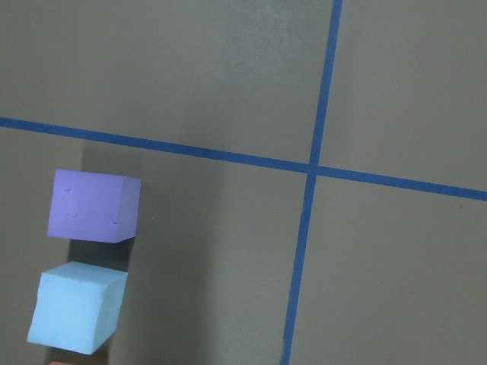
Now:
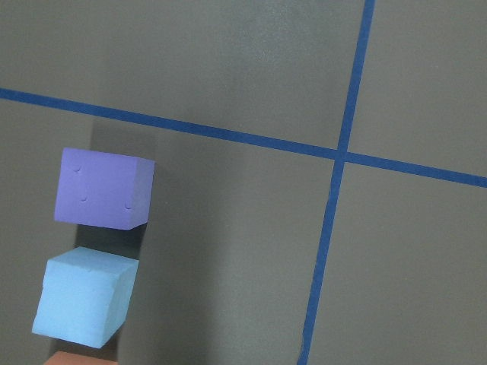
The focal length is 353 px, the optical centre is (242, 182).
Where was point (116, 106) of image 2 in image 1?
[105, 130]
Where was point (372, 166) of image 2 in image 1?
[342, 178]
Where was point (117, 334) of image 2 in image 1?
[108, 342]
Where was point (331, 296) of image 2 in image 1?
[309, 301]
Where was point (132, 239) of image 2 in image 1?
[120, 253]
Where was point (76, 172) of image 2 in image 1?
[67, 191]
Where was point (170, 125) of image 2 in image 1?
[155, 146]
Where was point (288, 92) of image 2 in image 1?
[262, 113]
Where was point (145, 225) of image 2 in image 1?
[133, 239]
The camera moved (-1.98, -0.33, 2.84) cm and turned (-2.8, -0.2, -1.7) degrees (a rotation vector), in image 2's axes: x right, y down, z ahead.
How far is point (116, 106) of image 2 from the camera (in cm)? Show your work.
Same point in image 1: (105, 130)
Lens distortion: small
Corrected for the turn = (105, 130) rotated by (2.8, 0.2, 1.7) degrees = (107, 108)
Parallax in x = 107 - 116 = -9 px, too small to triangulate
Depth: about 34.5 cm
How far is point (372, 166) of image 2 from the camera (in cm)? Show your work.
Same point in image 1: (342, 178)
Lens distortion: small
Corrected for the turn = (342, 178) rotated by (2.8, 0.2, 1.7) degrees = (344, 164)
Parallax in x = 344 - 372 = -28 px
Pixels from centre = 344 - 242 = 102 px
Depth = (focal length * move right - pixels from centre * move ahead) / parallax = (353 * (-1.98) - 102 * 2.84) / (-28) = (-698.94 - 289.68) / (-28) = -988.62 / (-28) = 35.3 cm
